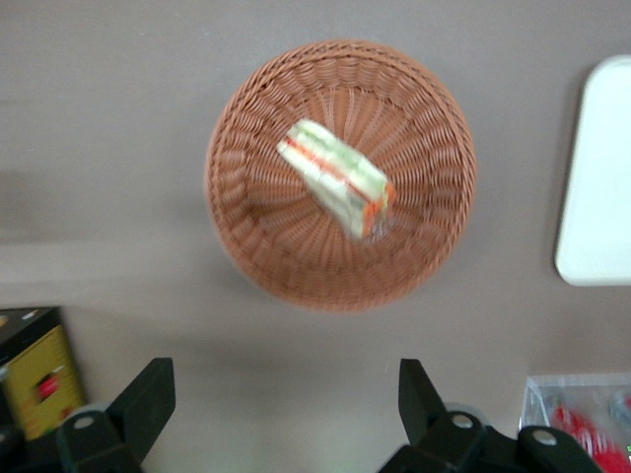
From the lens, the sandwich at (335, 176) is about 36.6 centimetres away.
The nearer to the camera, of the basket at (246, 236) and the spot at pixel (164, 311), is the basket at (246, 236).
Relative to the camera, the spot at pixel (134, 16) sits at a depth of 41.6 centimetres.
